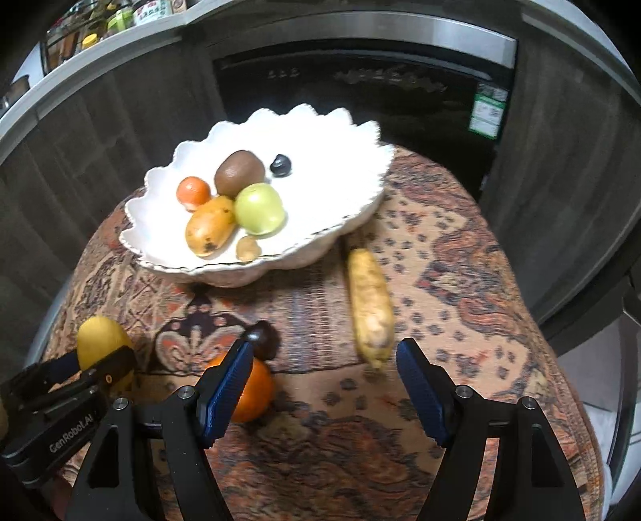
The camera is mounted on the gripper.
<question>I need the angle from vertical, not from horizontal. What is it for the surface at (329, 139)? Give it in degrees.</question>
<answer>42</answer>
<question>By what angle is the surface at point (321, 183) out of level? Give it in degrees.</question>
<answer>13</answer>
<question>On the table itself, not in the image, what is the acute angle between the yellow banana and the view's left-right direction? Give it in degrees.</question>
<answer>87</answer>
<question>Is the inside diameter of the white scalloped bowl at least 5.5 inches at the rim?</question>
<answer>Yes</answer>
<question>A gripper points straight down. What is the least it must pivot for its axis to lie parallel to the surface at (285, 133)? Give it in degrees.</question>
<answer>44</answer>
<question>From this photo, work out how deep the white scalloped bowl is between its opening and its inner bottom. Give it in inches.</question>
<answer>2.4</answer>
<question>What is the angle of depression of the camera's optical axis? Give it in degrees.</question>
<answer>52</answer>
